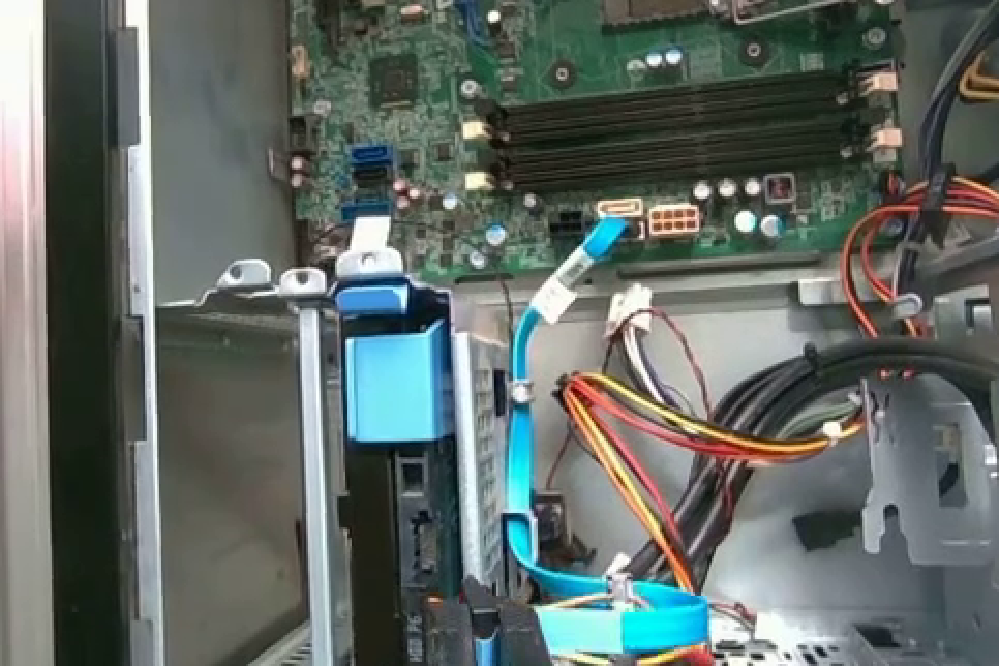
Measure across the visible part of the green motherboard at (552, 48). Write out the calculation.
Real span ≈ 24.1 cm
Edge pixels: (292, 48), (890, 48)
Span in the image = 890 - 292 = 598 px
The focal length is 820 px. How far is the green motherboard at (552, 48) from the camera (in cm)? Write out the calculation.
Depth = focal length × real span / span in the image = 820 × 24.1 / 598 = 33.0 cm
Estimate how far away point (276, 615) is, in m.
0.313
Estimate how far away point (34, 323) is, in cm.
41.2
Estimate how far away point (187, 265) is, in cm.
27.8
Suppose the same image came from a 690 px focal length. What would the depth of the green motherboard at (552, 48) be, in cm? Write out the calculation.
Depth = focal length × real span / span in the image = 690 × 24.1 / 598 = 27.8 cm
